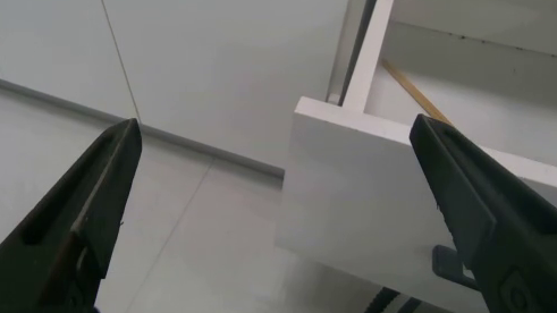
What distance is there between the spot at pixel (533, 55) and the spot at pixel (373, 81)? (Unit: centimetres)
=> 28.3 centimetres.
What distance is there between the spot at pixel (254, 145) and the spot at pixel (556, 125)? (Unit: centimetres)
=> 44.6 centimetres.
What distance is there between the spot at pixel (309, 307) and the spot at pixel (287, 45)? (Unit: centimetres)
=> 47.4 centimetres.
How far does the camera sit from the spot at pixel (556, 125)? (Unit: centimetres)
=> 50.5 centimetres.
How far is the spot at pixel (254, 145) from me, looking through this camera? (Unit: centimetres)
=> 68.0 centimetres.
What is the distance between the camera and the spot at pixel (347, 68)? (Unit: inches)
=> 19.5 inches.
